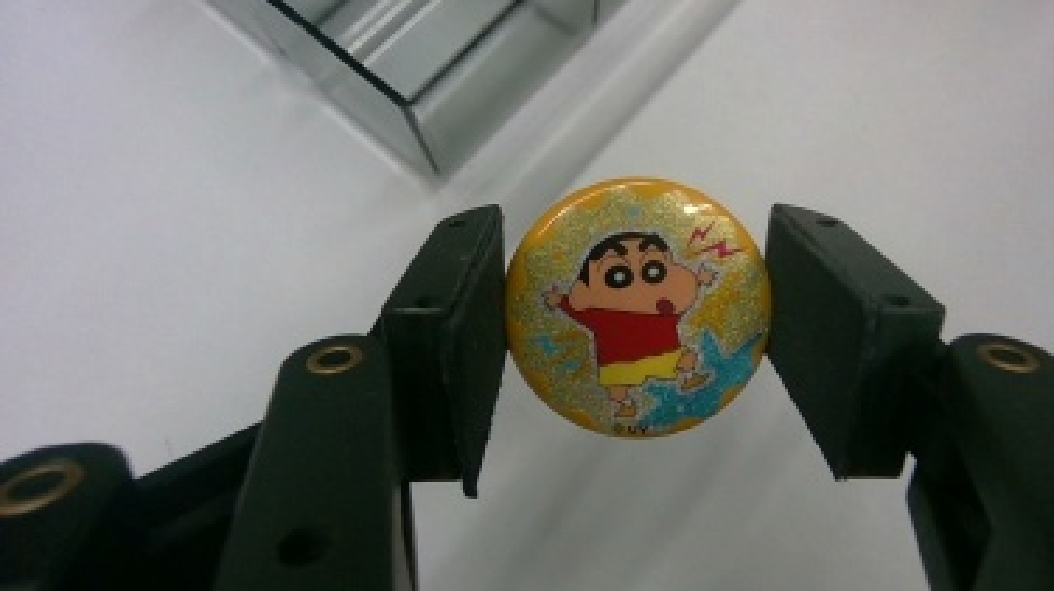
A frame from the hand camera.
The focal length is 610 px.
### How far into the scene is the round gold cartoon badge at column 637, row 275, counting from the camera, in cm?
8.8

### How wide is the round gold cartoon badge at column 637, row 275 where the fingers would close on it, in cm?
3.9

